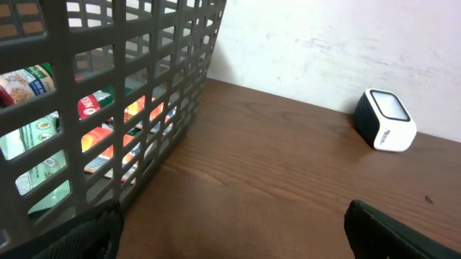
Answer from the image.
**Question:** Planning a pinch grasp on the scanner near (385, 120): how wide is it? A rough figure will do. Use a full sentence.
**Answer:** For the scanner near (385, 120), the width is 14 cm.

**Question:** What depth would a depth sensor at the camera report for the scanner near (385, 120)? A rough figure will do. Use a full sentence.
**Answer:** The scanner near (385, 120) is at a depth of 44 cm.

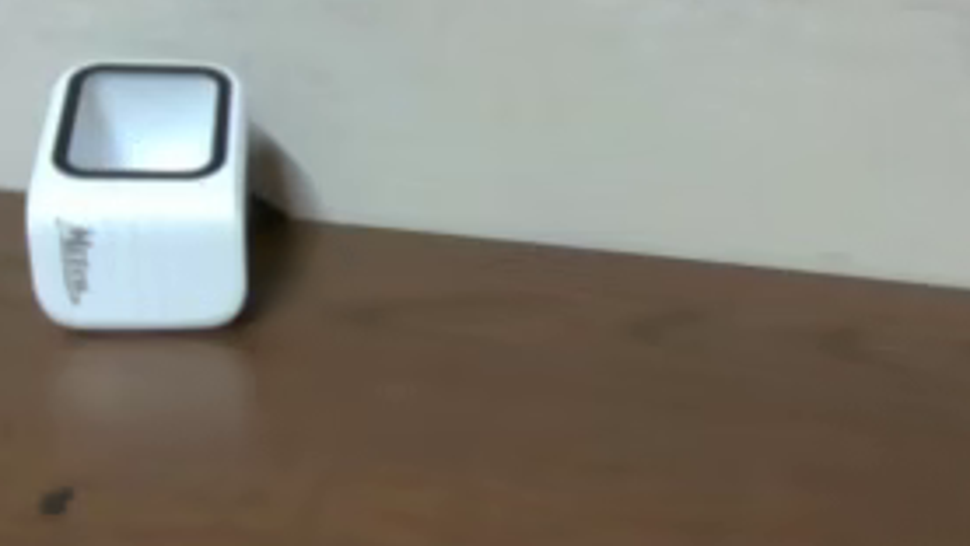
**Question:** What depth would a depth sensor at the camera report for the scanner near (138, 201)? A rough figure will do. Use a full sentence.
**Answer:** The scanner near (138, 201) is at a depth of 47 cm.

